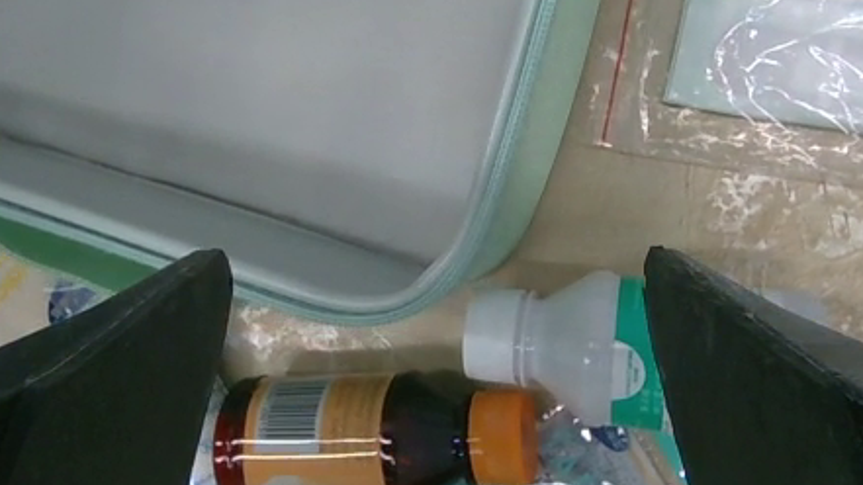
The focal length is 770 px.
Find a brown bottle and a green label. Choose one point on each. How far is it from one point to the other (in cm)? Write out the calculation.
Brown bottle: pixel (357, 440), depth ≈ 23.0 cm
Green label: pixel (635, 376), depth ≈ 20.7 cm
Difference across the image ≈ 8.1 cm
Depth difference = 23.0 - 20.7 = 2.3 cm
Straight-line distance = √(difference across the image² + depth difference²) = √(8.1² + 2.3²) = 8.4 cm
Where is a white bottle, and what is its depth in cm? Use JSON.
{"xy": [578, 343], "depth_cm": 21.4}
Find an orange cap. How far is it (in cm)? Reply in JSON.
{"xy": [499, 421], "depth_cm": 22.8}
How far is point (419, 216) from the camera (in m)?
0.270
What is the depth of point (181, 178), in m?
0.299
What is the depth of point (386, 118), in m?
0.268
